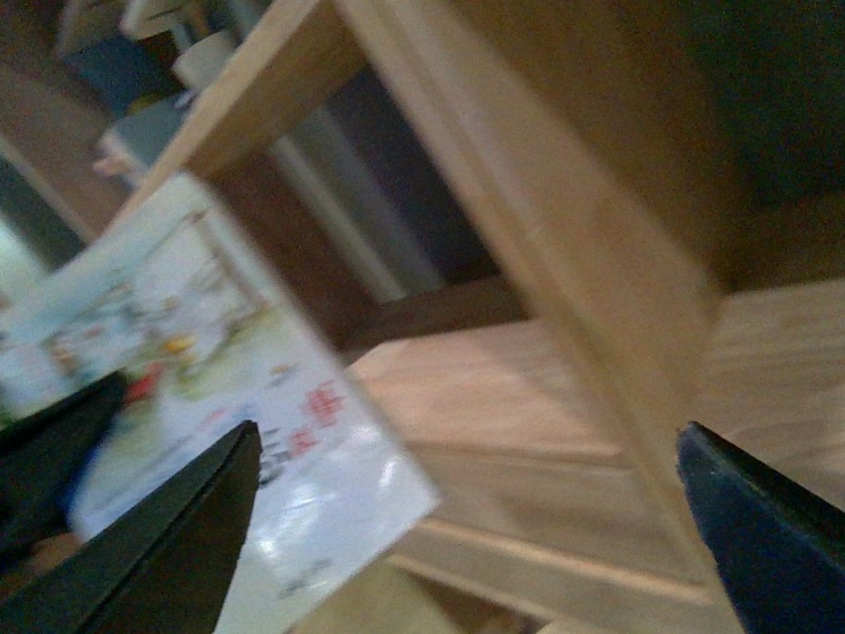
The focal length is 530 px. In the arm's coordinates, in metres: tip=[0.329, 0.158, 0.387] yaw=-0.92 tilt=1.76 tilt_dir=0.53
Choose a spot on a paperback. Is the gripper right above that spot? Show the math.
Paperback: pixel (239, 398)
Spot straight below the gripper: below the image
Offset right in the image ≈ -0.098 m
Offset up in the image ≈ 0.115 m
Image right, in the arm's axes = (cos(yaw), sin(yaw)) = (cos(-0.92), sin(-0.92)) = (0.606, -0.796)
Image up, in the arm's axes = (-sin(yaw), cos(yaw)) = (0.796, 0.606)
Move = offset right · image right + offset up · image up = -0.098 · (0.606, -0.796) + 0.115 · (0.796, 0.606) = (0.032, 0.148) m
Goal = tip + move = (0.329, 0.158) + (0.032, 0.148) = (0.361, 0.306) m
Distance to move = √(0.032² + 0.148²) = 0.151 m
Lined up (within 0.02 m)? 0.151 ≥ 0.02, so no
